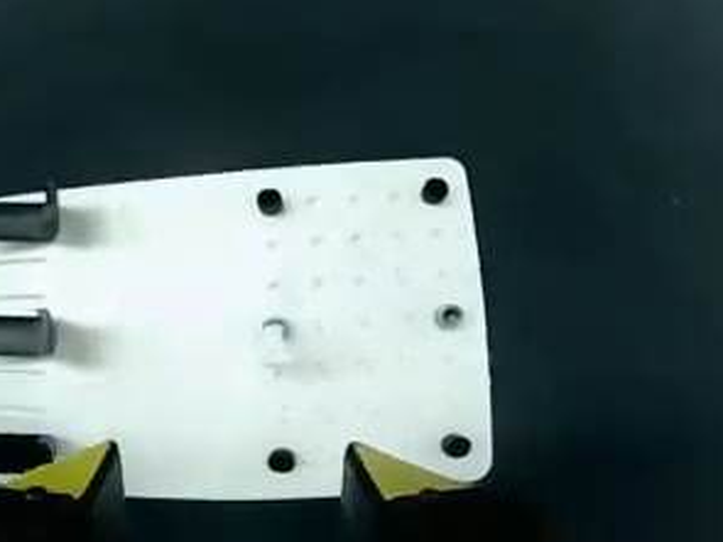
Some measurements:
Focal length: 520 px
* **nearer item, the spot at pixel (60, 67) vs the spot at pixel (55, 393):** the spot at pixel (55, 393)
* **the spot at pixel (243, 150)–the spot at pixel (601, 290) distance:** 21 centimeters
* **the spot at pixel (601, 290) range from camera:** 26 centimeters
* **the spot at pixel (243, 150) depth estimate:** 26 centimeters
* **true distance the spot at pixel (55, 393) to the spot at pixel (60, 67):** 20 centimeters
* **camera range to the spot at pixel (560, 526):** 24 centimeters
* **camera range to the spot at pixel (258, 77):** 27 centimeters
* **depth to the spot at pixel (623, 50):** 30 centimeters
